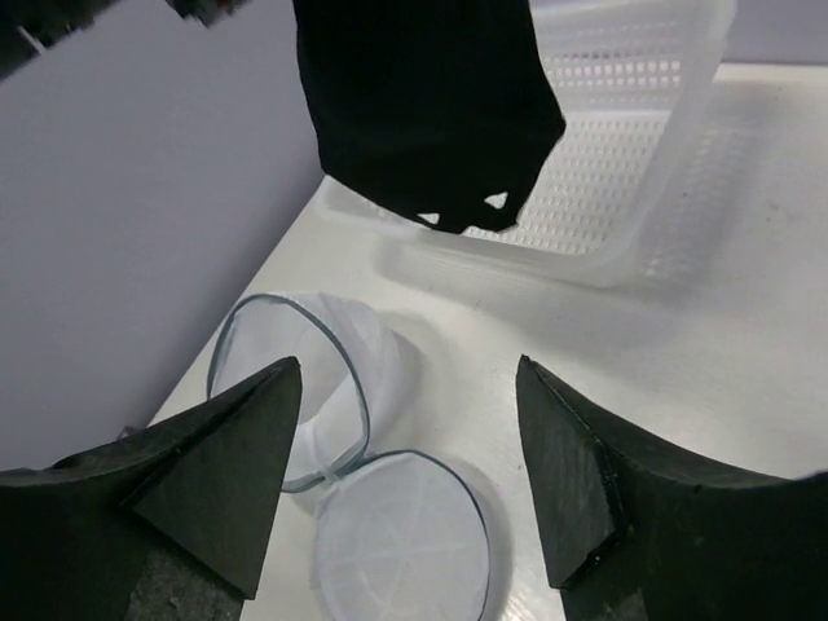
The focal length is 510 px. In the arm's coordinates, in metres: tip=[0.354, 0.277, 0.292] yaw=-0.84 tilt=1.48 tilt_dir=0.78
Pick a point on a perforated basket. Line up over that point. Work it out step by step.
Perforated basket: pixel (630, 65)
Going straight down, the gripper lands at: (632, 528)
Gap right in the picture ≈ 0.097 m
Gap up in the picture ≈ 0.383 m
Picture right, in the arm's axes = (cos(yaw), sin(yaw)) = (cos(-0.84), sin(-0.84)) = (0.667, -0.745)
Picture up, in the arm's axes = (-sin(yaw), cos(yaw)) = (0.745, 0.667)
Move = gap right × picture right + gap up × picture up = 0.097 × (0.667, -0.745) + 0.383 × (0.745, 0.667) = (0.350, 0.183) m
Target = tip + move = (0.354, 0.277) + (0.350, 0.183) = (0.704, 0.460) m
Length of the move = √(0.350² + 0.183²) = 0.395 m
Already lined up (within 0.02 m)? 0.395 ≥ 0.02, so no
